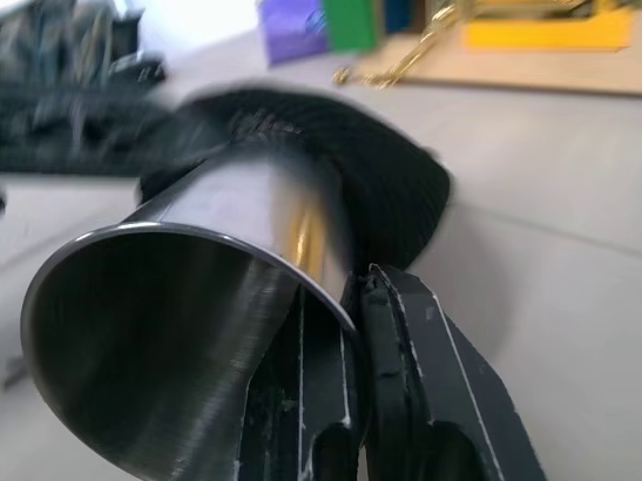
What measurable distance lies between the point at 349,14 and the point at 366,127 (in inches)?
11.02

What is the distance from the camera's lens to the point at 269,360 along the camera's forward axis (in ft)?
0.216

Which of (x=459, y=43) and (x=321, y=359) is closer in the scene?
(x=321, y=359)

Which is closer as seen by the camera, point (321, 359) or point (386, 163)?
point (321, 359)

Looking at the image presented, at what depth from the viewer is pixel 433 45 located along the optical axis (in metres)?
0.344

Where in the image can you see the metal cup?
(205,338)

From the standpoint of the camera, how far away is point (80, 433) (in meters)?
0.077

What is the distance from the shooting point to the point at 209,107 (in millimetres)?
119

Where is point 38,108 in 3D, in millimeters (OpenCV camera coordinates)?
(-72, -34, 112)

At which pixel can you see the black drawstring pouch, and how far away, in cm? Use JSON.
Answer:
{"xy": [382, 181], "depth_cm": 11.9}

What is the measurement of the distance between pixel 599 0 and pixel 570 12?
0.015 meters

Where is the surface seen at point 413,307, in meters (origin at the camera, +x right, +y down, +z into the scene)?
(0.014, 0.010, 0.072)

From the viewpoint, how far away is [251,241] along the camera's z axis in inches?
2.48

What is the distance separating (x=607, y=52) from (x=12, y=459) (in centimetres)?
36.1

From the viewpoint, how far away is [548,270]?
0.574 ft

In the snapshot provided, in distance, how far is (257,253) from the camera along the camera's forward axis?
6.3 cm

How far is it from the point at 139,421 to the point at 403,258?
0.074 meters

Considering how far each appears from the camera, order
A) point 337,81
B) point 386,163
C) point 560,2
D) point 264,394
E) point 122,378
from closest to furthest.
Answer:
1. point 264,394
2. point 122,378
3. point 386,163
4. point 560,2
5. point 337,81

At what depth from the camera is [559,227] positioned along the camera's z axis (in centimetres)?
19.4
